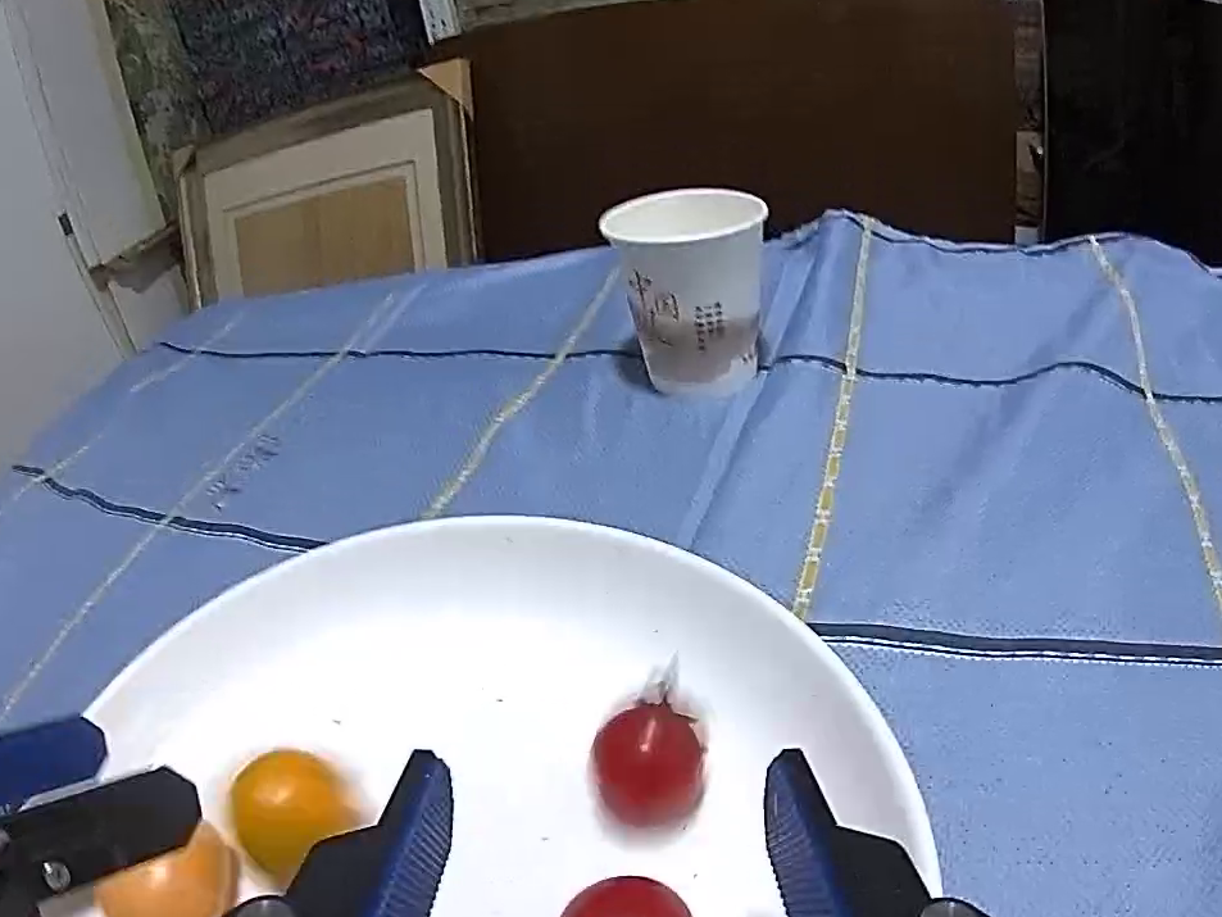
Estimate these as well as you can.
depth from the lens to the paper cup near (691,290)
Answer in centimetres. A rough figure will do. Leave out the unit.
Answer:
32
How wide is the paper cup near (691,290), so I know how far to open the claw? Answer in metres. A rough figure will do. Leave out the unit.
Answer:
0.06
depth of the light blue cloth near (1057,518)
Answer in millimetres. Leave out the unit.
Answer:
261
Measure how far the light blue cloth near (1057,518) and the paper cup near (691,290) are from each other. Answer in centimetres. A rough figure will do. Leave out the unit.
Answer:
17
